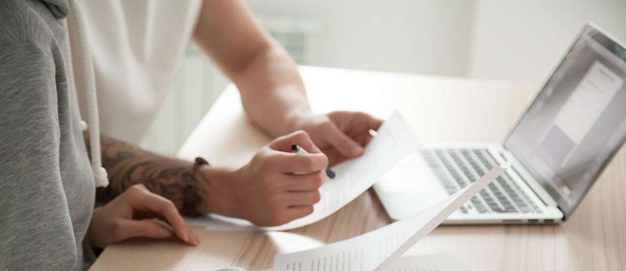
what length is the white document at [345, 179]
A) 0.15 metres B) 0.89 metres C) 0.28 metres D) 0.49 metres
C) 0.28 metres
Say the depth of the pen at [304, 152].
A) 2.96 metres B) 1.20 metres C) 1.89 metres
B) 1.20 metres
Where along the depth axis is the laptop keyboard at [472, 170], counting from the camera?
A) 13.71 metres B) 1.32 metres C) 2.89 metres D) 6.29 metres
B) 1.32 metres
